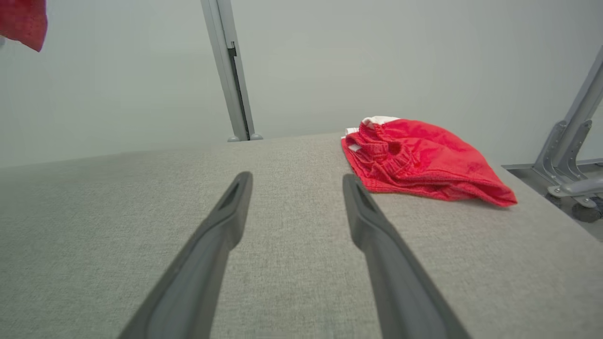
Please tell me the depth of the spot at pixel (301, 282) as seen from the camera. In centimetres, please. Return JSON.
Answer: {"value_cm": 17.7}
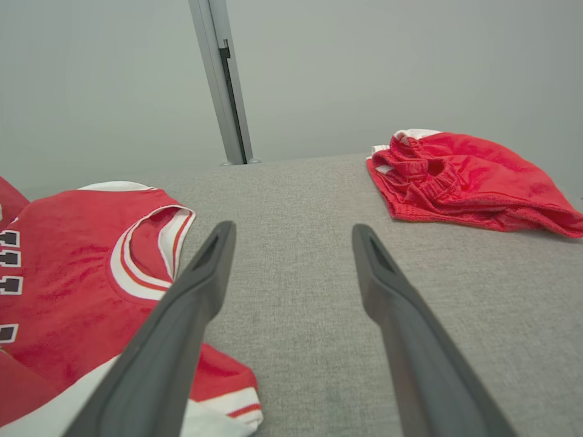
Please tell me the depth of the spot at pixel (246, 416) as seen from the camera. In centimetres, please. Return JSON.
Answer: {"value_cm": 14.2}
